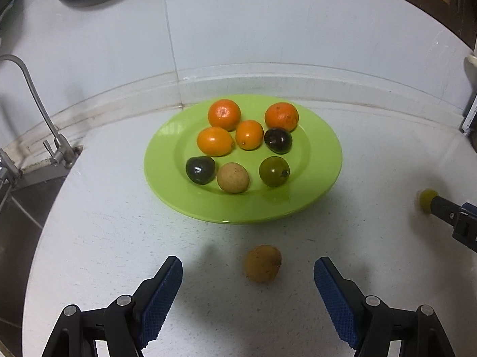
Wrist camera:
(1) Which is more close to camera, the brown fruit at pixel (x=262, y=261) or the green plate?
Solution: brown fruit
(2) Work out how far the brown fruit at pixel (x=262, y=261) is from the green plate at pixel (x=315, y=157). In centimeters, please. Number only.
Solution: 13.0
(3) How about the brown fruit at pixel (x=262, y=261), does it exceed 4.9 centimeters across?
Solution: No
